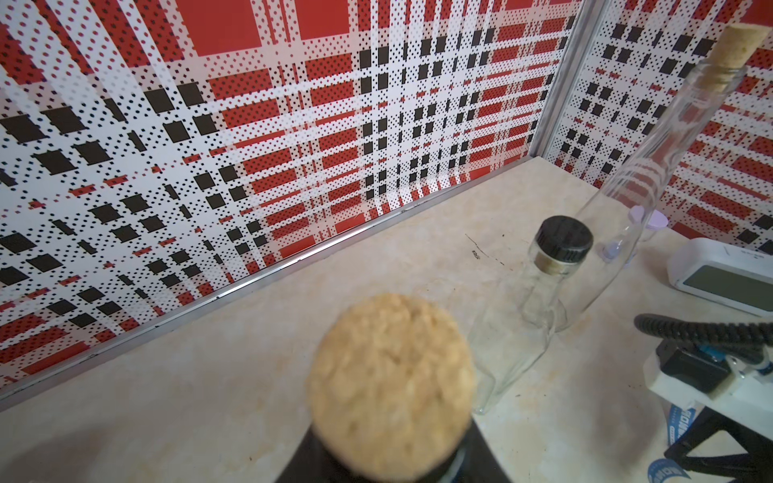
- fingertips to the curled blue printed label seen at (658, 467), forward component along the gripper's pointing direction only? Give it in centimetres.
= 7.3
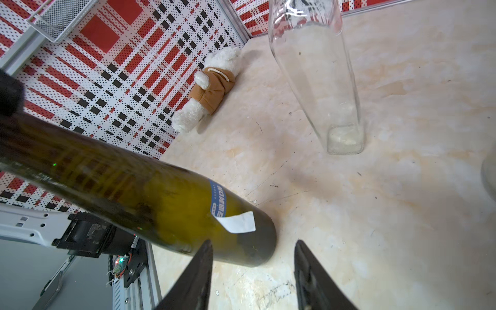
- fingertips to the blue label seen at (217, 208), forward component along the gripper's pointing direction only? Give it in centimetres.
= 6.6
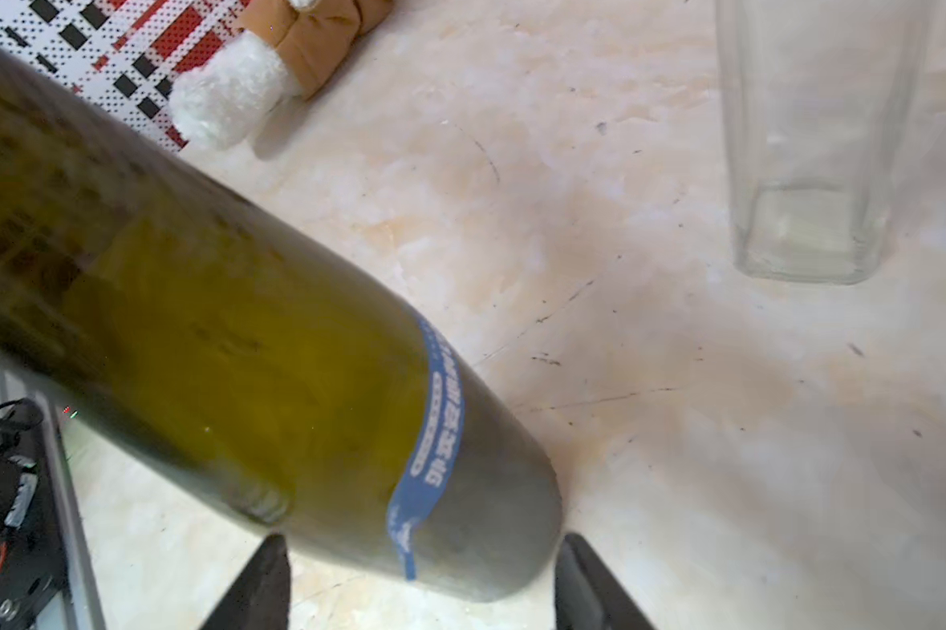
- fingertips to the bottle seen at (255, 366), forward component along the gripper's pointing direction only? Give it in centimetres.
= 2.9
